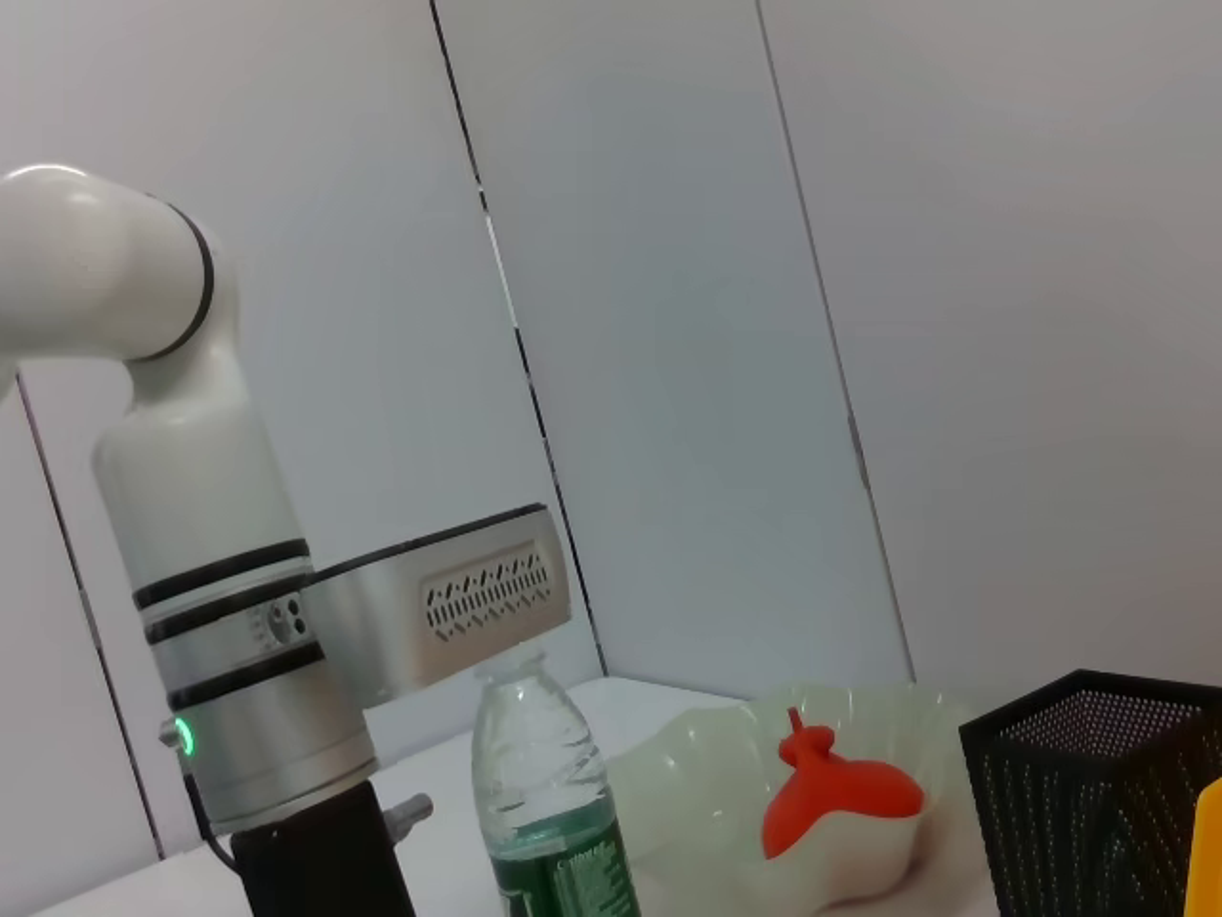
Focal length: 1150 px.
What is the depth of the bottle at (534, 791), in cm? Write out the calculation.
Physical size ≈ 5.9 cm
Edge pixels: (478, 805), (606, 774)
Apparent size = √((606 - 478)² + (805 - 774)²) = 132 px
Distance from the camera = focal length × physical size / apparent size = 1150 × 5.9 / 132 = 51.4 cm
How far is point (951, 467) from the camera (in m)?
0.667
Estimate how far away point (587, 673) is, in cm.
108.3
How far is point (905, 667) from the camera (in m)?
0.748
